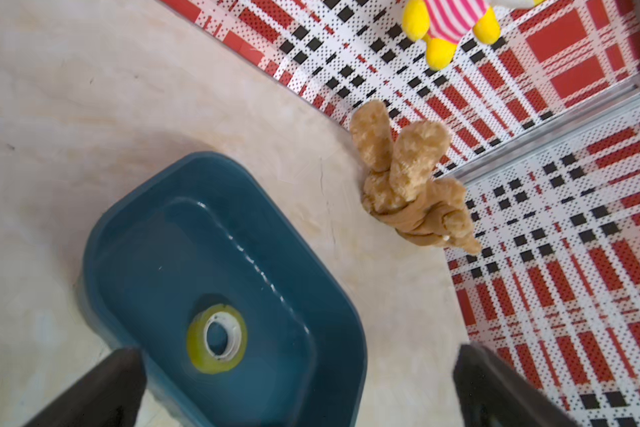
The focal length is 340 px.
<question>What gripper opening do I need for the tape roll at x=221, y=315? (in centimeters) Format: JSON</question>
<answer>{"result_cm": 5.1}</answer>
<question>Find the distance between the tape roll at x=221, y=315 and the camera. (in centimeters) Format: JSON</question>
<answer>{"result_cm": 29.4}</answer>
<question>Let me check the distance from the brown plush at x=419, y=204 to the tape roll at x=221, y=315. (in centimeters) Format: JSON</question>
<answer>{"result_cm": 35.4}</answer>
